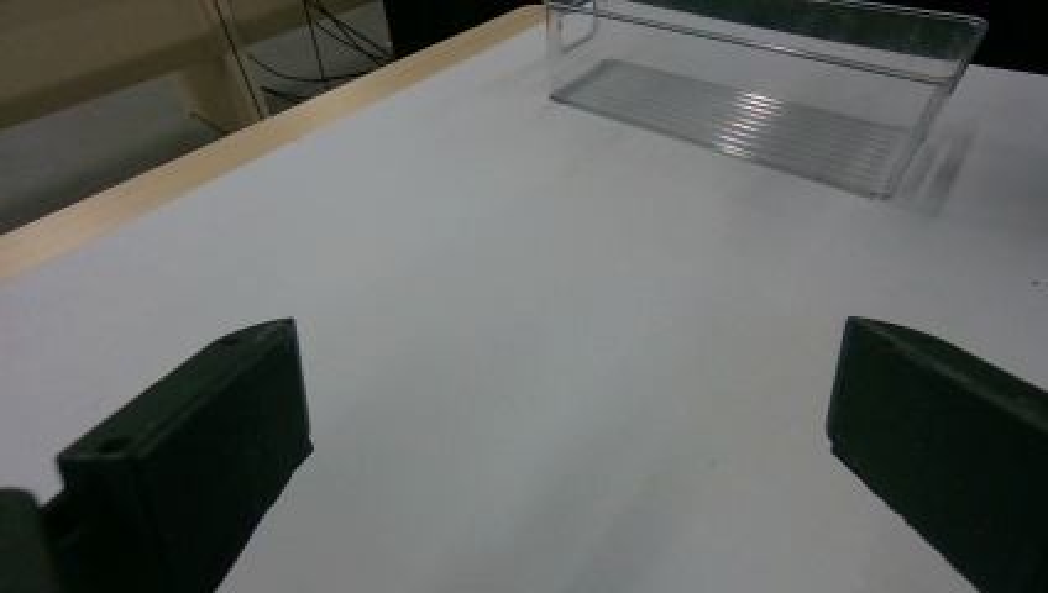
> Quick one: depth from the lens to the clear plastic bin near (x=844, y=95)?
32 centimetres
